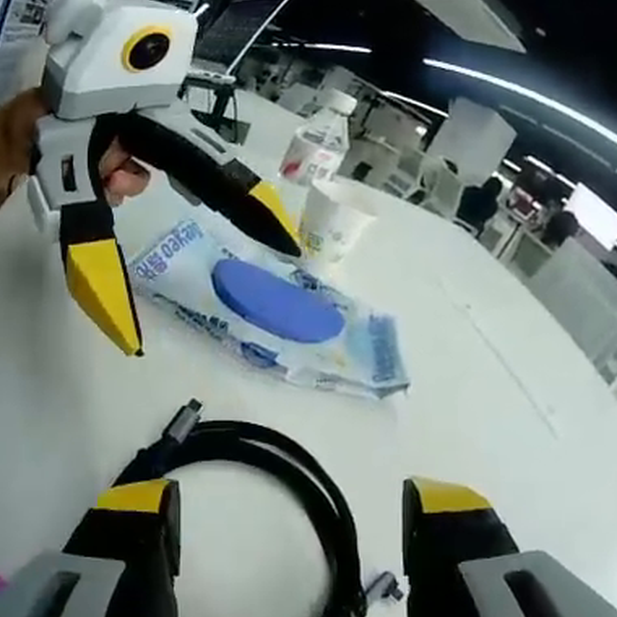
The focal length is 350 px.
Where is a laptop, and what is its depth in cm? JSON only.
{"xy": [226, 41], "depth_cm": 58.8}
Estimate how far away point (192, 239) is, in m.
0.268
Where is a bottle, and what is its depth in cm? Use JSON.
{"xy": [320, 145], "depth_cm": 32.1}
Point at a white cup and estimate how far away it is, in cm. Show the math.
Location: (338, 210)
Edges: (302, 219), (361, 233)
Apparent size = √((361 - 302)² + (233 - 219)²) = 61 px
True size ≈ 5.5 cm
Distance = focal length · true size / apparent size = 350 · 5.5 / 61 = 31.6 cm
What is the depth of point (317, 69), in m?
4.243
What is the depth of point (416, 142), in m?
4.382
